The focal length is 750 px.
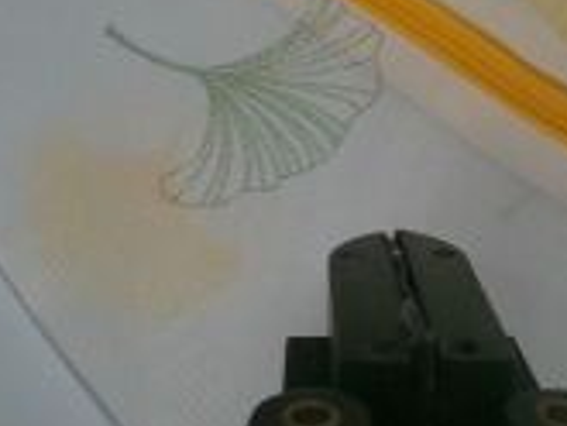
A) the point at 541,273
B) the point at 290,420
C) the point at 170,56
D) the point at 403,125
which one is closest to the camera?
the point at 290,420

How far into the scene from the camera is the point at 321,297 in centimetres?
12.7

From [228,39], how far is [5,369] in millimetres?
81

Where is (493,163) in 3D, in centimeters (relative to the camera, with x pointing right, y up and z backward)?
(3.8, 0.9, -13.3)

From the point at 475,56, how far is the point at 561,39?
0.016 metres

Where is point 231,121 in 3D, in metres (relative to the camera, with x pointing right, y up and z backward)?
(-0.010, 0.018, -0.152)

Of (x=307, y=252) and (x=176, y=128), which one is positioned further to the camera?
(x=176, y=128)

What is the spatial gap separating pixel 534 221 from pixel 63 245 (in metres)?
0.090

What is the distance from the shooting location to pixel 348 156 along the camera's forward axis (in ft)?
0.464

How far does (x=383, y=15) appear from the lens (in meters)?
0.155

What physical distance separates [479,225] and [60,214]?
0.273 ft

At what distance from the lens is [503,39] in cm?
14.4

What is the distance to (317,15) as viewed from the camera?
159mm

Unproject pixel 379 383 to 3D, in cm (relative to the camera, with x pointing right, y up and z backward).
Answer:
(1.0, -1.7, -7.3)

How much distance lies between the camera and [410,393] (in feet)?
0.238

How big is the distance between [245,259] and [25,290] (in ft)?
0.148

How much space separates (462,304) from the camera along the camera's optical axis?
0.082 meters

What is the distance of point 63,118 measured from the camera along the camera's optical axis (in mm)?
166

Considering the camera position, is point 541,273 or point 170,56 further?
point 170,56

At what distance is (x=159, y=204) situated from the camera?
0.487 feet

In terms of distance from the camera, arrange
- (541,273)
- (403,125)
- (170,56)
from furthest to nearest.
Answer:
(170,56) > (403,125) > (541,273)

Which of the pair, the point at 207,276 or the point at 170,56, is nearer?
the point at 207,276

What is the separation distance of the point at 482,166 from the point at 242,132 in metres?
0.048
